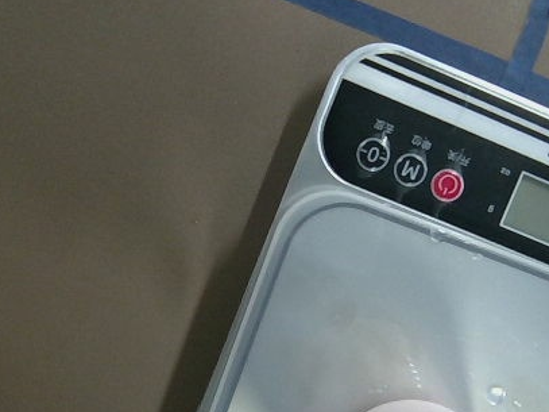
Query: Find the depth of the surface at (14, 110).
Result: approx. 9.3 inches
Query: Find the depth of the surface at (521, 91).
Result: approx. 9.6 inches
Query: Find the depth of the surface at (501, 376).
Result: approx. 8.5 inches
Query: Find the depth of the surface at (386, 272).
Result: approx. 8.3 inches
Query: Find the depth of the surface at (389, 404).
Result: approx. 8.4 inches
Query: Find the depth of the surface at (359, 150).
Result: approx. 8.8 inches
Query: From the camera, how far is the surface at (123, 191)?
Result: approx. 9.4 inches
